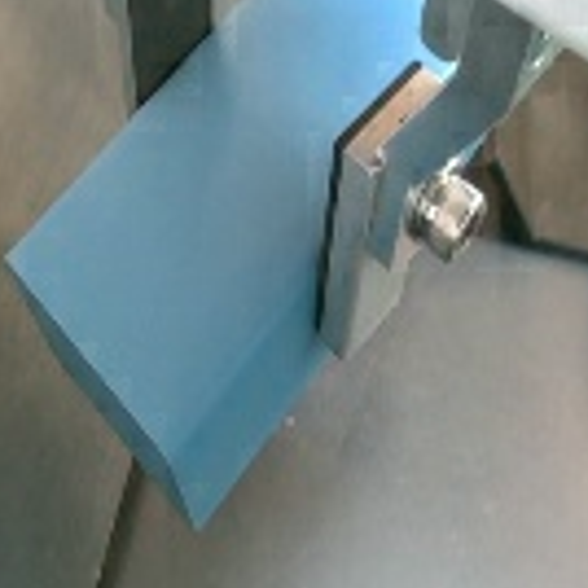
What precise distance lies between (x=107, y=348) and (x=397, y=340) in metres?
0.194

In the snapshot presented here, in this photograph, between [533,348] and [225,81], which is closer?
[225,81]

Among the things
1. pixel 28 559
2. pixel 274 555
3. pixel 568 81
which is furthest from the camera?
pixel 568 81

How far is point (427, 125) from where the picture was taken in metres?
0.104

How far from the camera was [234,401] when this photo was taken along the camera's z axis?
11.8 cm

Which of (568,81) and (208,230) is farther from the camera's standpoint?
(568,81)

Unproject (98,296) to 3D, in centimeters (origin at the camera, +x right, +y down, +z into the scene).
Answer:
(-3.5, 0.0, 11.9)

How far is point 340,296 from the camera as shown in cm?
12.3

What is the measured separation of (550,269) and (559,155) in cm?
5.2

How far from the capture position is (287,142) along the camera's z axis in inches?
5.15

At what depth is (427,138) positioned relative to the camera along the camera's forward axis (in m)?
0.104

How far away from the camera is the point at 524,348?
0.298 m

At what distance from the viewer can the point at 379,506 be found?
0.839ft

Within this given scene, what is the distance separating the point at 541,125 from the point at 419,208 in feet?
0.910

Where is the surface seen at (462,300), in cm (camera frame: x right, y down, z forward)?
(7.3, 0.3, 30.8)

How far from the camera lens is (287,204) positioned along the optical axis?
4.94 inches

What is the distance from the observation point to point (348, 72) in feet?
0.450

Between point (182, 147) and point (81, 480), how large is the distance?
0.127m

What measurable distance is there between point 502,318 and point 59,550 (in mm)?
196

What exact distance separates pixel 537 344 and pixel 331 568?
0.395 feet

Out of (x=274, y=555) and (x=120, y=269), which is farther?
(x=274, y=555)

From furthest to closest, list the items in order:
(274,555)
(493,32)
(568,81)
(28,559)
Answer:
(568,81), (274,555), (28,559), (493,32)

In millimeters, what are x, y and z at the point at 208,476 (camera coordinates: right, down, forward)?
(-16, 25, 123)
